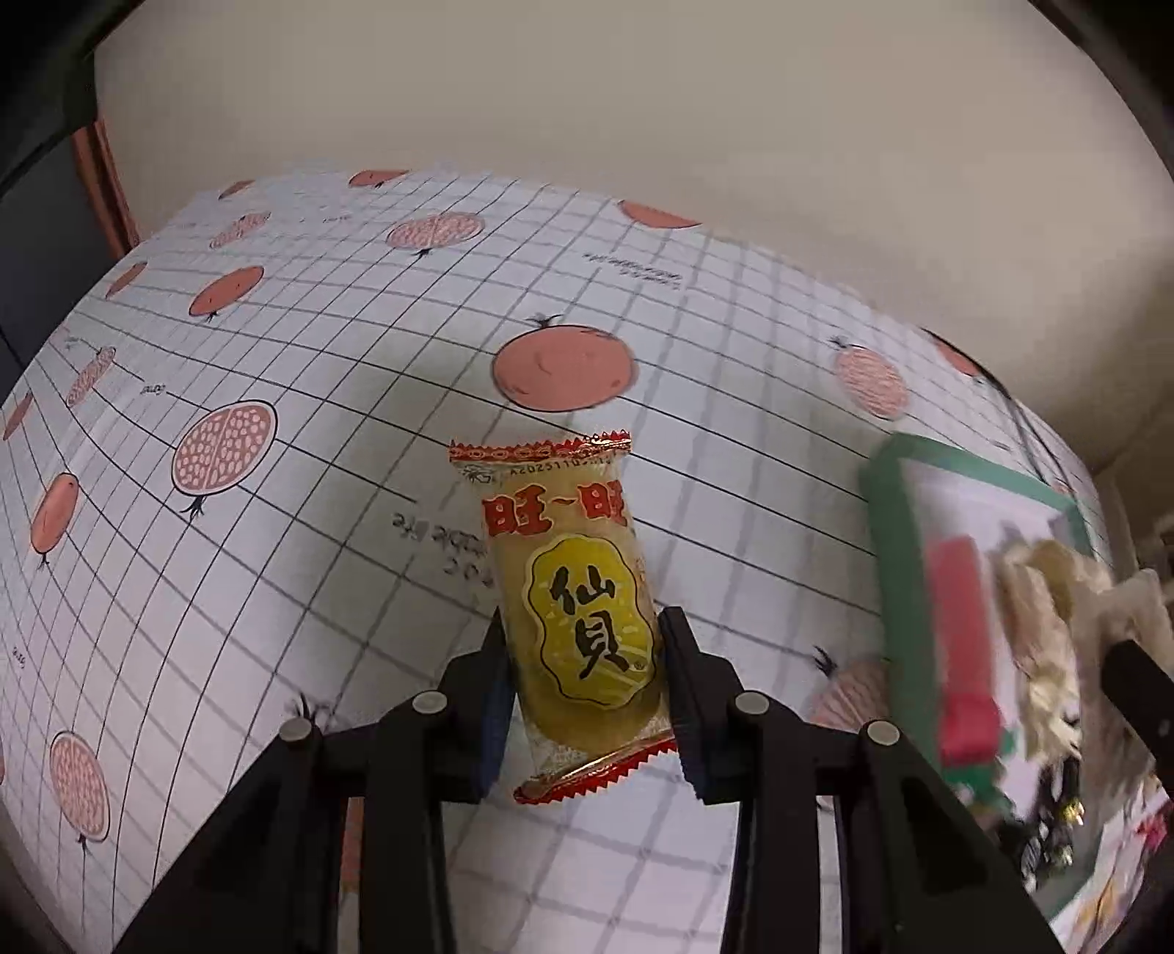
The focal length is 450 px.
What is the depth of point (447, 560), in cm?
15.9
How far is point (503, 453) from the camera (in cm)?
11.5
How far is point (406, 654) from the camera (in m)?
0.14
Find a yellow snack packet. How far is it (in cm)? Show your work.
Pixel: (560, 538)
Endpoints: (503, 621), (651, 599)
Size in the image = √((651 - 503)² + (621 - 599)²) = 150 px
True size ≈ 3.5 cm
Distance from the camera = focal length · true size / size in the image = 450 · 3.5 / 150 = 10.5 cm
